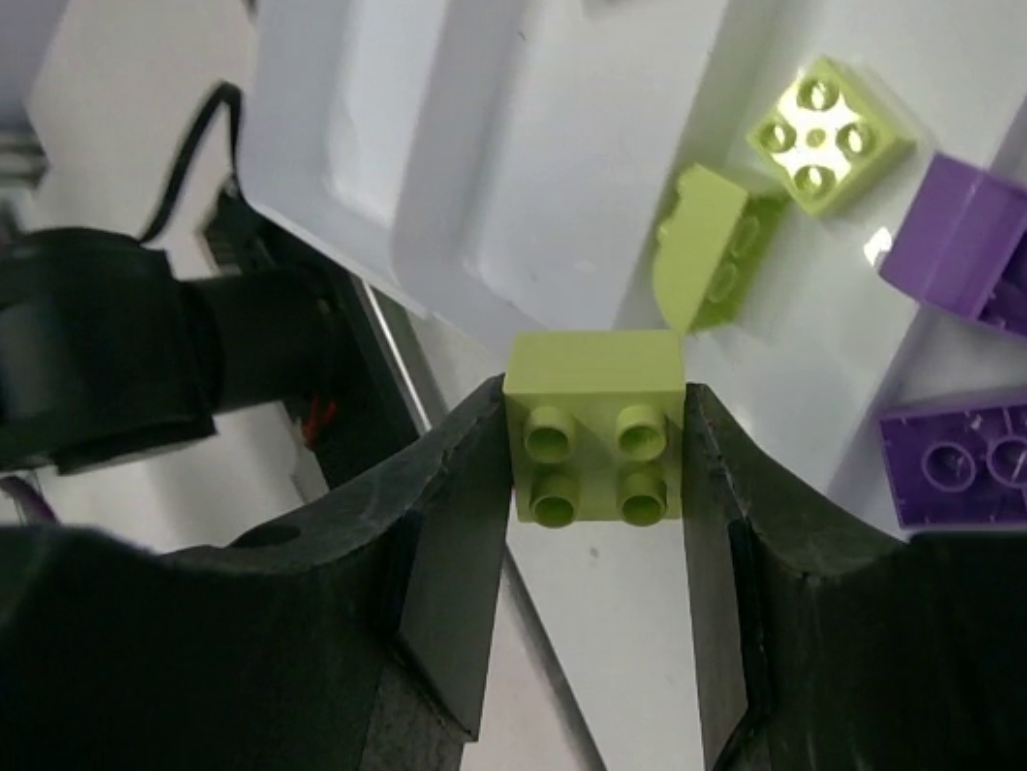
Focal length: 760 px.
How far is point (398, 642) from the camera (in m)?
0.073
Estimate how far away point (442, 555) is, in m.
0.090
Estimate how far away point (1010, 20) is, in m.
0.194
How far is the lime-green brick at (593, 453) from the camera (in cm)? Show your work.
True span ≈ 3.6 cm
Opposite edges: (593, 332), (593, 520)
Apparent span = 520 - 332 = 188 px
Distance = focal length × true span / apparent span = 760 × 3.6 / 188 = 14.6 cm
